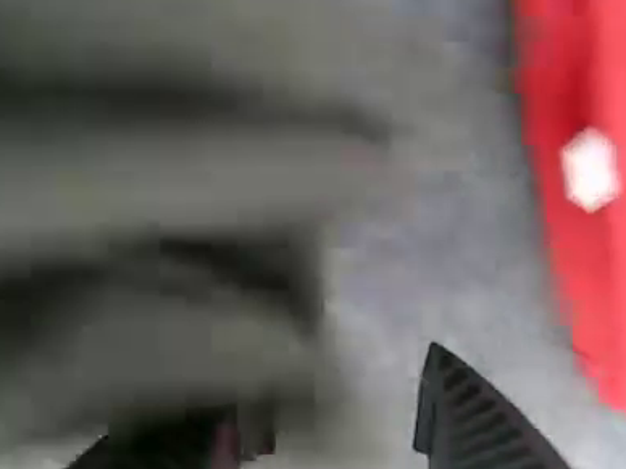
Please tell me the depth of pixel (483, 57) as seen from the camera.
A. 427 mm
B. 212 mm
B. 212 mm
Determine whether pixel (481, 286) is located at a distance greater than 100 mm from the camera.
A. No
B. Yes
B. Yes
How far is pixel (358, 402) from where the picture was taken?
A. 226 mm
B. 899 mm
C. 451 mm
A. 226 mm
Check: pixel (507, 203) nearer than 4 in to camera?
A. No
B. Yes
A. No
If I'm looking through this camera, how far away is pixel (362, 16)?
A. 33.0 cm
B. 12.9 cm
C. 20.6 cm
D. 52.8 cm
C. 20.6 cm
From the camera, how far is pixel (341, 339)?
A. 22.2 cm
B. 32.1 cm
A. 22.2 cm
